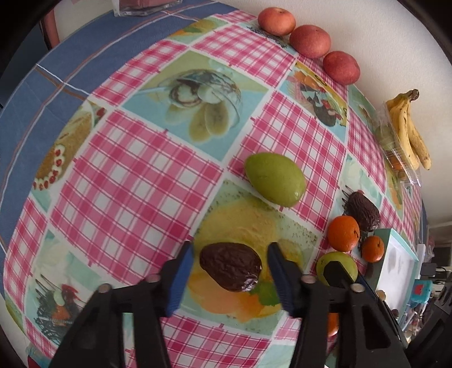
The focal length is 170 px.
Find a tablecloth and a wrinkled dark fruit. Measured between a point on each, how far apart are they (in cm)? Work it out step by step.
Tablecloth: pixel (136, 175), depth ~ 12.1 cm
Wrinkled dark fruit: pixel (230, 266), depth ~ 10.7 cm
Difference across the image ~ 9.6 cm
Depth difference = 12.1 - 10.7 = 1.4 cm
Distance = sqrt(difference across the image**2 + depth difference**2) = sqrt(9.6**2 + 1.4**2) = 9.7 cm
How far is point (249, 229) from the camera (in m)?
0.140
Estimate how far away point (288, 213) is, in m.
0.152
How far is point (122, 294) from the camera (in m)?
0.064
